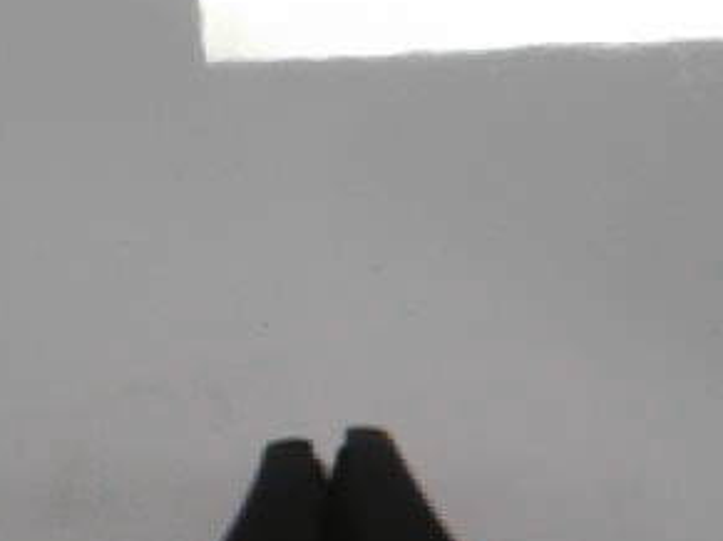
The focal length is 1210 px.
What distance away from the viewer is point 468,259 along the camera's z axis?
0.269 meters

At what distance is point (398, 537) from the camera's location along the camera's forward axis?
0.307 feet

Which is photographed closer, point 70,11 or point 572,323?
point 572,323

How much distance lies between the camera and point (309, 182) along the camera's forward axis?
0.277 m

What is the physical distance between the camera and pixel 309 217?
10.80 inches

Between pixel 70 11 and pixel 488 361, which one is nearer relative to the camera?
pixel 488 361

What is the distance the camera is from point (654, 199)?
26.9cm

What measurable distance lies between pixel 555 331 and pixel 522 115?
51 millimetres

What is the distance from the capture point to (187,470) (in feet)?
0.853

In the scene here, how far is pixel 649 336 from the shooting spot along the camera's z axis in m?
0.260

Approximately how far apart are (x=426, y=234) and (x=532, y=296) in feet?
0.089

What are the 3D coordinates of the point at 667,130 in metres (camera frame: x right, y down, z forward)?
(0.069, -0.032, 0.274)

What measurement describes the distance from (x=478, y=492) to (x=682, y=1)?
12.3 centimetres

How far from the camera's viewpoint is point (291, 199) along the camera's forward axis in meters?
0.276

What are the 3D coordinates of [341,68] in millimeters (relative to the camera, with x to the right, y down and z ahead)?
(-5, -48, 284)

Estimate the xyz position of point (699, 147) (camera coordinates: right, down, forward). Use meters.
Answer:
(0.075, -0.028, 0.272)

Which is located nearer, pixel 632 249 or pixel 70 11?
pixel 632 249

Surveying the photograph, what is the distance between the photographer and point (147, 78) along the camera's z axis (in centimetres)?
28.8

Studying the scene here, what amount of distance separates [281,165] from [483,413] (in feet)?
0.238

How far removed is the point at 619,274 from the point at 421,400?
5.1 centimetres

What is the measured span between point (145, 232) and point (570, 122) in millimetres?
100
